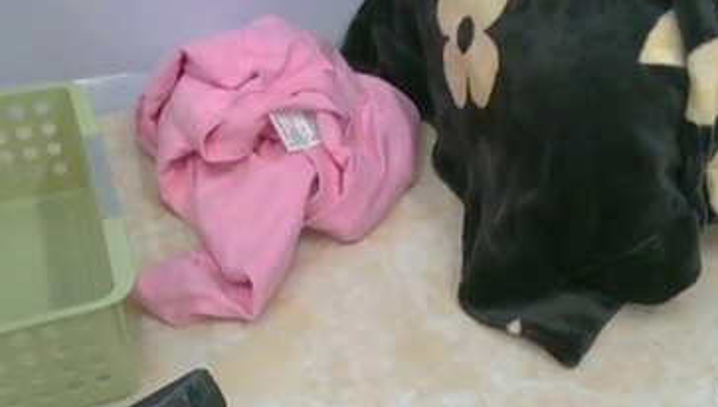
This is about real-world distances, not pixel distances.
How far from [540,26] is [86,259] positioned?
0.323 meters

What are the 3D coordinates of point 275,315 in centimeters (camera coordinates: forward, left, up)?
(53.7, 5.0, -7.0)

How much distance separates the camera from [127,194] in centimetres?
62.7

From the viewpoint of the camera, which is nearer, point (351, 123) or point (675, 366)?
point (675, 366)

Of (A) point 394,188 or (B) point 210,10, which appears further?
(B) point 210,10

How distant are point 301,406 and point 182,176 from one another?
0.648 feet

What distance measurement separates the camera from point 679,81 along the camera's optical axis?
485mm

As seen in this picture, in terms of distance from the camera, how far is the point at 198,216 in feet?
1.896

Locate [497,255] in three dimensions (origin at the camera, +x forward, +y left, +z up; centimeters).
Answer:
(52.7, -8.7, -3.3)

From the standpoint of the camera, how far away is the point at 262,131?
586 millimetres

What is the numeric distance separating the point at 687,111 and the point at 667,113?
0.014 meters

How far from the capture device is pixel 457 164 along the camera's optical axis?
0.611m

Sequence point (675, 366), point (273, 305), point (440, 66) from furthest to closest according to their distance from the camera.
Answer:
point (440, 66) → point (273, 305) → point (675, 366)

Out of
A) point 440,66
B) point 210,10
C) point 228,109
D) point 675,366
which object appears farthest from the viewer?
point 210,10

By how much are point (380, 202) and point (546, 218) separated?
0.132 metres

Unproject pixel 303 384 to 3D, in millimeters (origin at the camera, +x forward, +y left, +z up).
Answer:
(494, 31, -105)

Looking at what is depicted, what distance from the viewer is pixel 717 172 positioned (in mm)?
527

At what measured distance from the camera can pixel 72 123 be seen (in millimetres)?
585

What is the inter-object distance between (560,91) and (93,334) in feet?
0.951

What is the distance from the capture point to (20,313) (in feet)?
1.765

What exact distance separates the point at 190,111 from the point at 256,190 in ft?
0.255

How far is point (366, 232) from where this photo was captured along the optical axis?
59.0 cm

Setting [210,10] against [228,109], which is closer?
[228,109]
